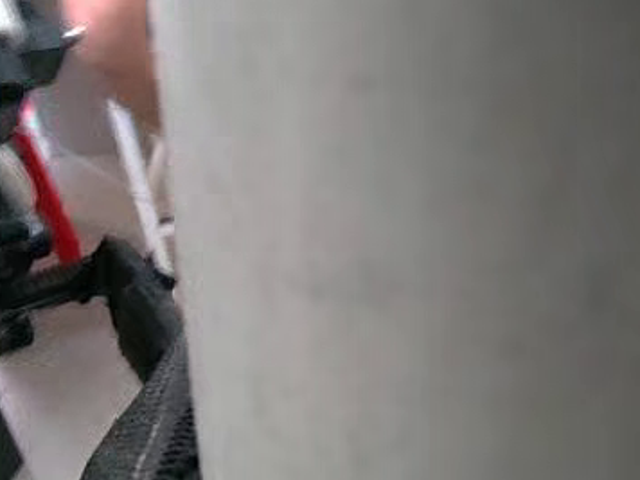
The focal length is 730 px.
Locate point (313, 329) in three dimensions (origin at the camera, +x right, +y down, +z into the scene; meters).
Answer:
(0.000, 0.007, 0.055)

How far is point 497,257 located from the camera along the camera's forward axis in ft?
0.158

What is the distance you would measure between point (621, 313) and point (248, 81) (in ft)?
0.098

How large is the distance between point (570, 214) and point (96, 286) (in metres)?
0.198

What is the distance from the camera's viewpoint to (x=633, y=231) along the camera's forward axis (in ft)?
0.150

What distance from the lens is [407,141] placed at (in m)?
0.047

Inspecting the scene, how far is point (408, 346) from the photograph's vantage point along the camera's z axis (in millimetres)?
52

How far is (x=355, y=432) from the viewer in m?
0.057

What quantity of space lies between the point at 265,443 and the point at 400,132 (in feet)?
0.098

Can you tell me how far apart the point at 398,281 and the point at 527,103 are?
0.015 metres

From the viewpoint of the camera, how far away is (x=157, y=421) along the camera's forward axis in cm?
7.2

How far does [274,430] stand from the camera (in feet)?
0.200

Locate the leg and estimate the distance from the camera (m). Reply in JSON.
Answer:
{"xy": [491, 223], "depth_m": 0.047}

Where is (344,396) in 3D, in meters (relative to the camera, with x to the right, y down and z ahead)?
(0.002, 0.012, 0.056)

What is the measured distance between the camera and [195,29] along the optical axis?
53 mm
